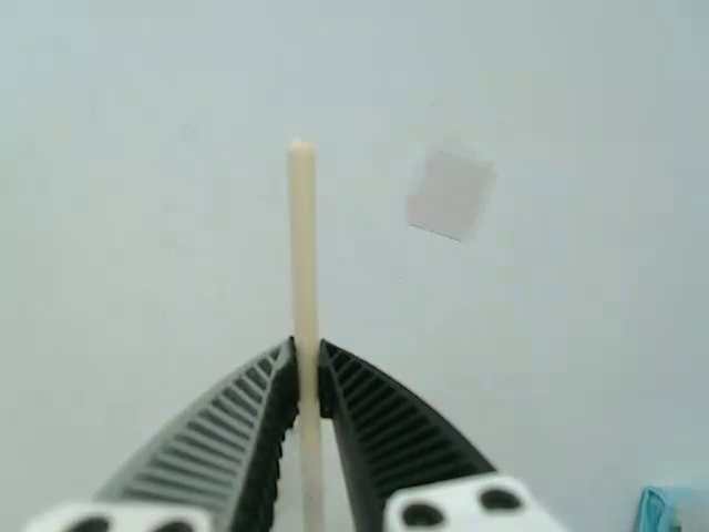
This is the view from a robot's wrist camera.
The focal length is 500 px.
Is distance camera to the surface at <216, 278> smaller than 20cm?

No.

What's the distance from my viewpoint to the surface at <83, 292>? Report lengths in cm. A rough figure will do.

30

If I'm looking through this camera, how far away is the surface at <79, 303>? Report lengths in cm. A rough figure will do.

30

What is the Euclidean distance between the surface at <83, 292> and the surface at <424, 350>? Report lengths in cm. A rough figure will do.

24

